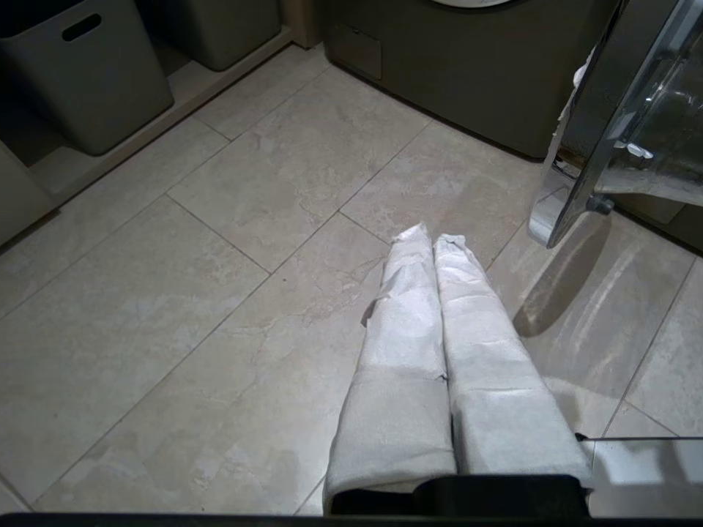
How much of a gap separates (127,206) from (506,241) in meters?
0.860

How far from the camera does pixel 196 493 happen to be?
2.667ft

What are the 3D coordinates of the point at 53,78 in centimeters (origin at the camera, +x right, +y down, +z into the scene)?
(-59.7, -37.2, 100.1)

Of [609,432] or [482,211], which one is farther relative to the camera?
[482,211]

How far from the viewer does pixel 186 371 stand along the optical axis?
92.1 centimetres

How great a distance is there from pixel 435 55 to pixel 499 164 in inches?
11.20

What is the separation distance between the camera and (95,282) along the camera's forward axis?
104.0 cm

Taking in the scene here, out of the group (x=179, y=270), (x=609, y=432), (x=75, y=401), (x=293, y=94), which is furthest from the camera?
(x=293, y=94)

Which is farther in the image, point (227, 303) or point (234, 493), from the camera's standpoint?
point (227, 303)

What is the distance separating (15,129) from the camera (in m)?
1.251

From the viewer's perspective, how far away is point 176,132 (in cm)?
124.2

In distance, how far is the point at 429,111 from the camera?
1195 mm

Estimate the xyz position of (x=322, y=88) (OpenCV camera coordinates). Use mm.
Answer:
(-73, -465, 1273)

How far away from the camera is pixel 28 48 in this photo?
94.5 cm

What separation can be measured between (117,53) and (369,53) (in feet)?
1.850

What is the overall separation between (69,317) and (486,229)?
88.5 cm

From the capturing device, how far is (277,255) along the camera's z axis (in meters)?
1.025

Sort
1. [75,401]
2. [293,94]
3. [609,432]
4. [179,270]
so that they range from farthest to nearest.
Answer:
[293,94], [179,270], [75,401], [609,432]

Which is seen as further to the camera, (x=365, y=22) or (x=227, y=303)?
(x=365, y=22)

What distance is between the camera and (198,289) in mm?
1005

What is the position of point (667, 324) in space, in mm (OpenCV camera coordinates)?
(608, 117, 858)

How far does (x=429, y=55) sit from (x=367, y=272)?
509 millimetres

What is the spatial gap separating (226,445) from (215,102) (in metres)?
0.874
